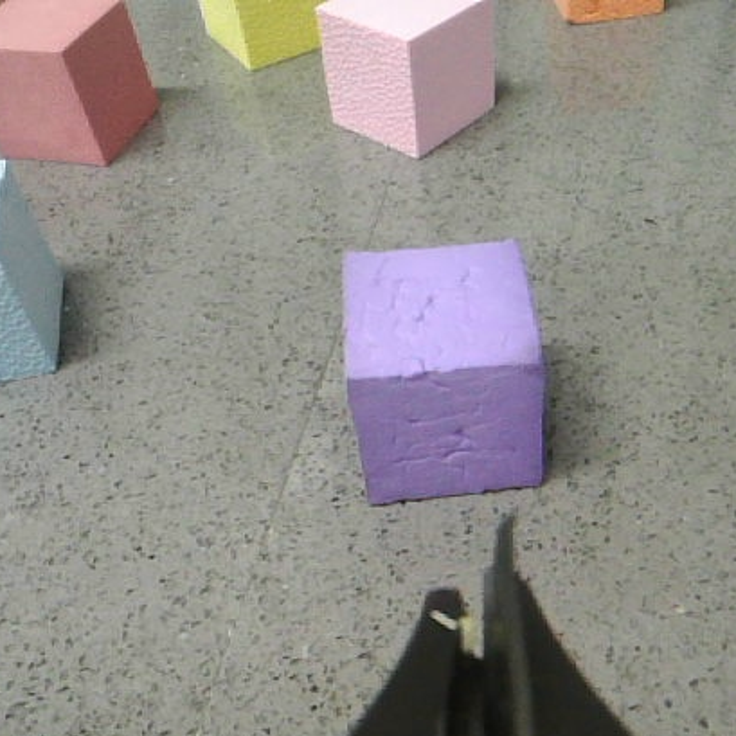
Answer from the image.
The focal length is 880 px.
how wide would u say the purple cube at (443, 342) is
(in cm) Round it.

6 cm wide.

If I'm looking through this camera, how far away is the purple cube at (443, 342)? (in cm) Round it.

It's about 26 cm away.

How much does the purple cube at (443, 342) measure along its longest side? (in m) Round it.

Roughly 0.08 m at its longest.

